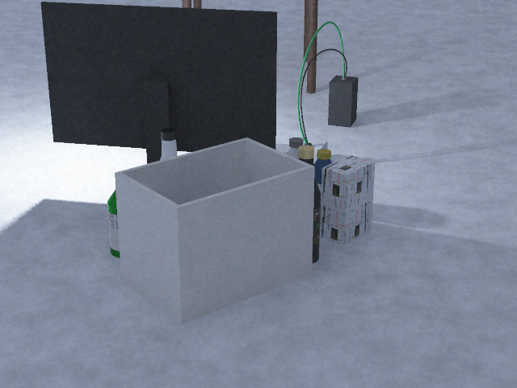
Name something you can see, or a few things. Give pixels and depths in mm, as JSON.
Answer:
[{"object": "box", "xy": [346, 199], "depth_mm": 1820}]

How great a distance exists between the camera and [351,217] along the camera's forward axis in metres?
1.852

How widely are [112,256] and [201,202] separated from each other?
37.0 cm

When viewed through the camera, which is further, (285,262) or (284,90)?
(284,90)

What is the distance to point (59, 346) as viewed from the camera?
1.513 meters

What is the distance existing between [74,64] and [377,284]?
827mm

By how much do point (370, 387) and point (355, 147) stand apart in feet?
3.519

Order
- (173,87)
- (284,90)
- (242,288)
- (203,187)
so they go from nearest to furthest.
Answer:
1. (242,288)
2. (203,187)
3. (173,87)
4. (284,90)

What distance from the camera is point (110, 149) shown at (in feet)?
7.782

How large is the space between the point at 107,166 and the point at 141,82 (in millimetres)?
345

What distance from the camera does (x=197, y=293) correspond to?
1.577m

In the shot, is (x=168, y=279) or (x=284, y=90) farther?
(x=284, y=90)

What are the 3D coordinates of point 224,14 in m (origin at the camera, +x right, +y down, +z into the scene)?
(-0.069, -0.372, 1.894)

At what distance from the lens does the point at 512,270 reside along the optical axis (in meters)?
1.762

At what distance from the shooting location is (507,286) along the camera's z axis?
67.06 inches

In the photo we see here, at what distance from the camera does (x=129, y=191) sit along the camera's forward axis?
1606mm

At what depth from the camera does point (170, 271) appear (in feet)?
5.121

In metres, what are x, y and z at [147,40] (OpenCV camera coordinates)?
(-0.237, -0.326, 1.950)
